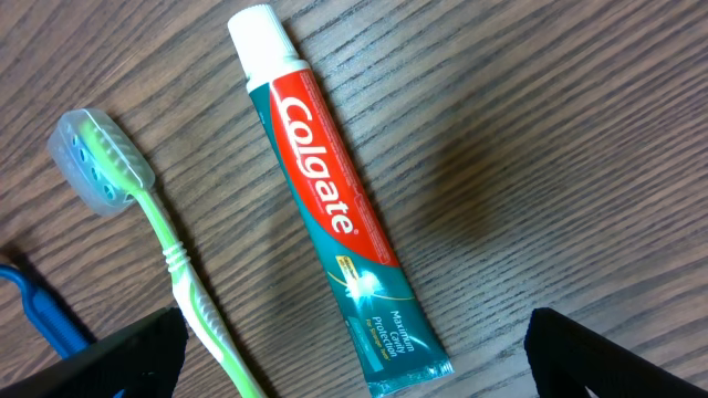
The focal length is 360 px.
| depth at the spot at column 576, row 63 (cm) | 11.4 |
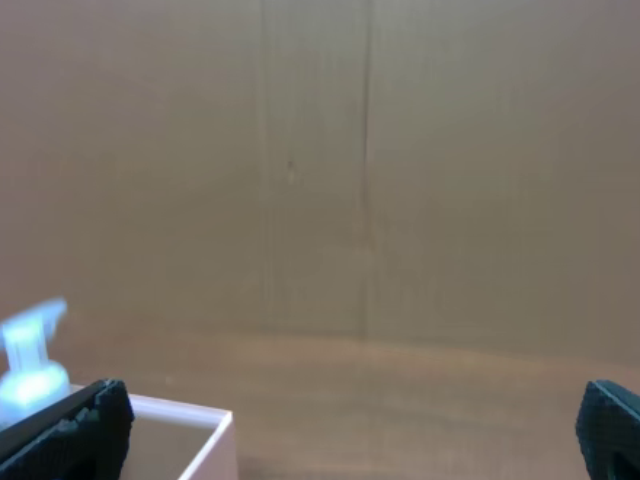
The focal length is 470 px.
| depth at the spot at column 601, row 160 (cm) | 53.0 |
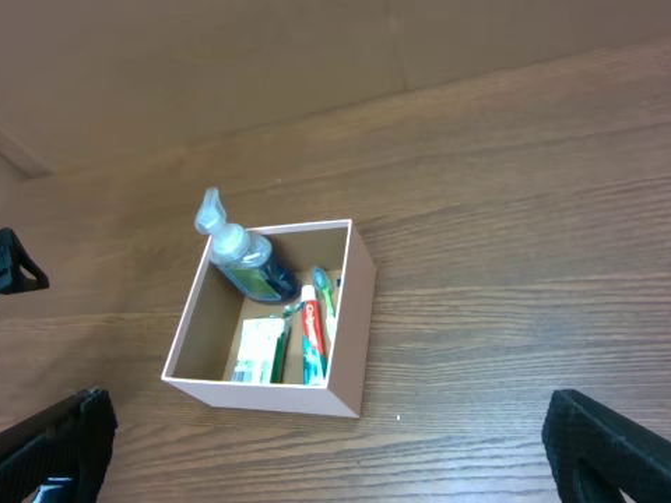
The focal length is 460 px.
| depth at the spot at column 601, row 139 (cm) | 57.1 |
